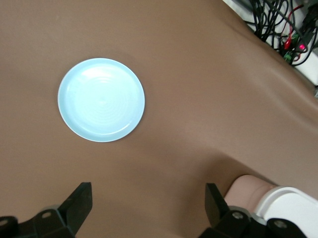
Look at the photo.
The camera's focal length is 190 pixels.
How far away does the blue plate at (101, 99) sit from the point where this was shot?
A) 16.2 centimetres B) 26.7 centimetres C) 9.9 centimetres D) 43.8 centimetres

D) 43.8 centimetres

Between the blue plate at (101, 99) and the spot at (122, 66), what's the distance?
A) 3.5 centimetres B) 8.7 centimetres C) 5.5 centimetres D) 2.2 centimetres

B) 8.7 centimetres

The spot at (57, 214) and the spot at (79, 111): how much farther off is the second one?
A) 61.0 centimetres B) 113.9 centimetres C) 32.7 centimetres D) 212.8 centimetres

C) 32.7 centimetres

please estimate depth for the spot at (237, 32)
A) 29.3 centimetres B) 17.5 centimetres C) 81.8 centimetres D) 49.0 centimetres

D) 49.0 centimetres

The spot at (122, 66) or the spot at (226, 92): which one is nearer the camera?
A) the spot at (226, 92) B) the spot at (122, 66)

B) the spot at (122, 66)

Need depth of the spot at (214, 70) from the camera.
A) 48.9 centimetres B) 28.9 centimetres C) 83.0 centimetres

A) 48.9 centimetres

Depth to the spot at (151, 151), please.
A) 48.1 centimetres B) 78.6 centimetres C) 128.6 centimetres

A) 48.1 centimetres

